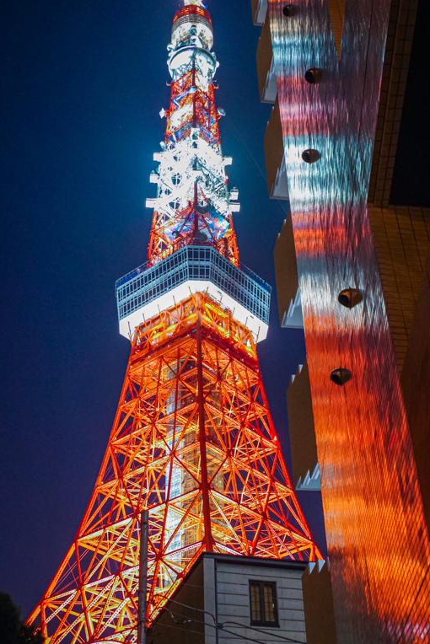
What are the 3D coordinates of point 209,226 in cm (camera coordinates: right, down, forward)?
(-32, -559, 4451)

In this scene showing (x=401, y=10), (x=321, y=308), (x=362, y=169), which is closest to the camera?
(x=401, y=10)

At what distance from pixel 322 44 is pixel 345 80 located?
1.53m

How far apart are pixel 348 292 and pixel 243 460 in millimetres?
26641

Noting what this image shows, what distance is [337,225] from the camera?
832 cm

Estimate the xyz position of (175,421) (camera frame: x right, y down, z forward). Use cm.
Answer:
(-177, 451, 3437)

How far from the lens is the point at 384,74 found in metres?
6.30

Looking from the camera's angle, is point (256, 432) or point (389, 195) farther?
point (256, 432)

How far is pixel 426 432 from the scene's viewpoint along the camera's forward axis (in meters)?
5.14

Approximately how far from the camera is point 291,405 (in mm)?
13047

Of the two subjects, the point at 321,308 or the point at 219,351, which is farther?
the point at 219,351

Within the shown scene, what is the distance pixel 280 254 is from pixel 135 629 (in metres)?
15.4

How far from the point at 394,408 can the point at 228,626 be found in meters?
12.3

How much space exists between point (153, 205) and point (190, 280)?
862cm

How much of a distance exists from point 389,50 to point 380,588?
463 cm

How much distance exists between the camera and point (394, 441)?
6.11 metres

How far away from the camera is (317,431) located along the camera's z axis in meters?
9.70

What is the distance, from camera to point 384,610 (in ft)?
21.8

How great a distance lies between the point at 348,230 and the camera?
7.77 meters

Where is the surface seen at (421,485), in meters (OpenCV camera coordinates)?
(1.45, 1.15, 5.33)

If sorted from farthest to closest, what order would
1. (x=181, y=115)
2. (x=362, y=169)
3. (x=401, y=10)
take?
(x=181, y=115) → (x=362, y=169) → (x=401, y=10)

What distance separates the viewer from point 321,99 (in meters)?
9.13

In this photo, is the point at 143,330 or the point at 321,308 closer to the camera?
the point at 321,308
